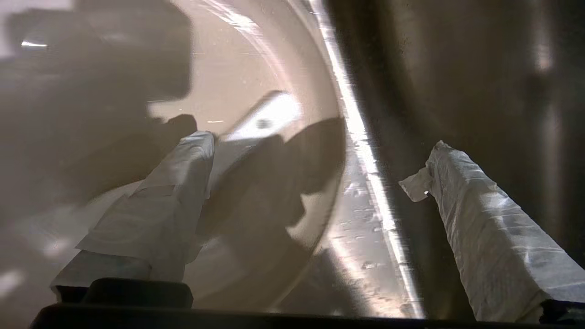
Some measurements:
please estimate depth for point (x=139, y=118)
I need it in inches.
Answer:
6.1
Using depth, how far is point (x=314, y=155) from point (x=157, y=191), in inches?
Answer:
4.9
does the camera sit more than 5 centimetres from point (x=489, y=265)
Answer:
yep
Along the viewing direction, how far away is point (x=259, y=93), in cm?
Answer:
18.4
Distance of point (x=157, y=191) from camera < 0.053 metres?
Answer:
nope
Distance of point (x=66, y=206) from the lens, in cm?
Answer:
14.2
